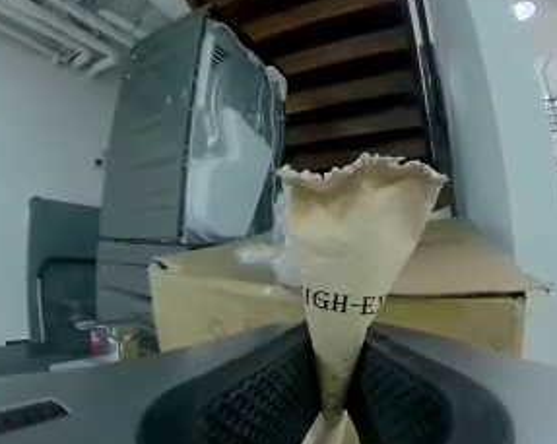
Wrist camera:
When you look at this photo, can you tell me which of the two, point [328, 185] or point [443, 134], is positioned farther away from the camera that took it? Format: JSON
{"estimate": "point [443, 134]"}
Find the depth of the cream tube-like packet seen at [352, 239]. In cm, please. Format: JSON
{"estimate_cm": 7.9}
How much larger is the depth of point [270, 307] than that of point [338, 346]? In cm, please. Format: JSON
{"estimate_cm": 23.7}
